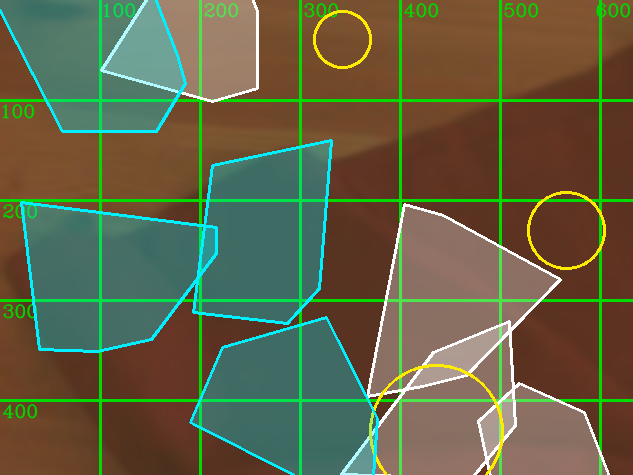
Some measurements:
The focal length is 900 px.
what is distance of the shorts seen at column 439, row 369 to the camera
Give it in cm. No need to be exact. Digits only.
29
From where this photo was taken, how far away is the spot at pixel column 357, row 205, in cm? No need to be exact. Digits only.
30
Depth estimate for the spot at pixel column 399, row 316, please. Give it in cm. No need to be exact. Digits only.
29
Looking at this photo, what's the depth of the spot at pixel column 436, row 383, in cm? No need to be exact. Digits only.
29
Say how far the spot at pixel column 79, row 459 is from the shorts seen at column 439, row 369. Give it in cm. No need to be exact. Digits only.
12
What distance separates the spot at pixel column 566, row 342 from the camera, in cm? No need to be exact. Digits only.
30
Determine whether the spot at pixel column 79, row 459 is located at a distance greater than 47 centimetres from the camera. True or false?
false
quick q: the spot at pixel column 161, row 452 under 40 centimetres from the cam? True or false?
true
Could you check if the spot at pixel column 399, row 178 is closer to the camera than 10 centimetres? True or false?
false
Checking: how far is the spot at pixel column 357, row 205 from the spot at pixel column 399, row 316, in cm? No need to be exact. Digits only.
4
